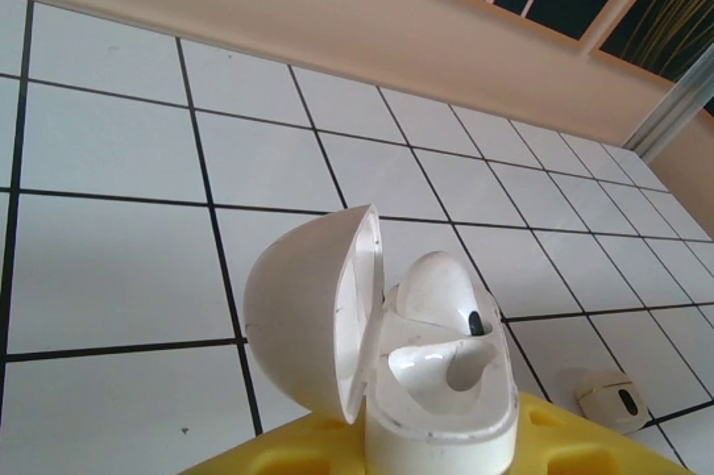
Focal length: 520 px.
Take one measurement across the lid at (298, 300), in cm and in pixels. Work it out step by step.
True size ≈ 2.1 cm
Opposite edges: (245, 288), (380, 319)
Size in pixels = √((380 − 245)² + (319 − 288)²) = 139 px
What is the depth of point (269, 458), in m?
0.068
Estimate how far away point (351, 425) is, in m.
0.073
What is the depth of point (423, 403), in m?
0.069
